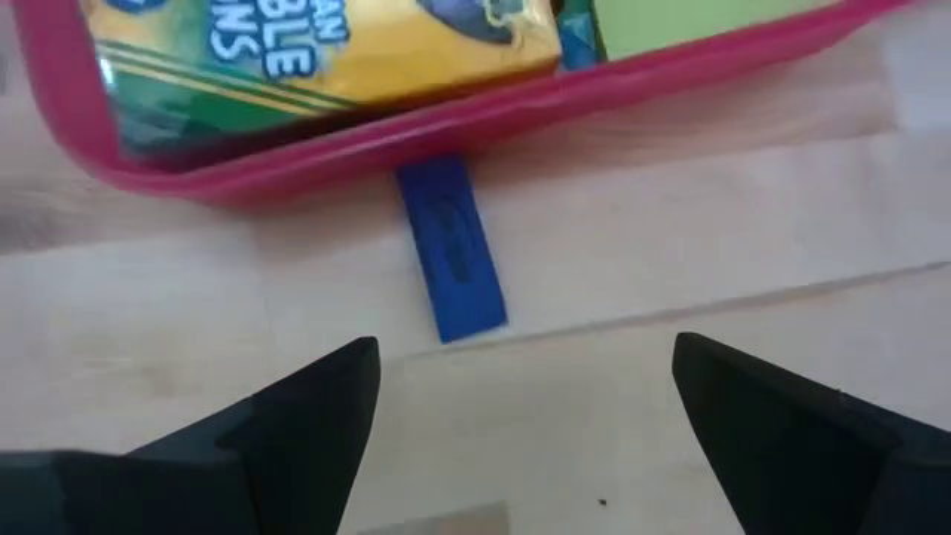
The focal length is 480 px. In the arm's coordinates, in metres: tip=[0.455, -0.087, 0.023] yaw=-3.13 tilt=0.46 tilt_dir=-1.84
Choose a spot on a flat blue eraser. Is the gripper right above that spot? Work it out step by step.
Flat blue eraser: pixel (450, 248)
Going straight down, the gripper lands at: (504, 349)
Gap right in the picture ≈ -0.015 m
Gap up in the picture ≈ 0.028 m
Picture right, in the arm's axes = (cos(yaw), sin(yaw)) = (cos(-3.13), sin(-3.13)) = (-1.000, -0.012)
Picture up, in the arm's axes = (-sin(yaw), cos(yaw)) = (0.012, -1.000)
Move = gap right * picture right + gap up * picture up = -0.015 * (-1.000, -0.012) + 0.028 * (0.012, -1.000) = (0.015, -0.028) m
Goal = tip + move = (0.455, -0.087) + (0.015, -0.028) = (0.470, -0.115) m
Distance to move = sqrt(0.015^2 + (-0.028)^2) = 0.032 m
Lined up (within 0.02 m)? 0.032 >= 0.02, so no
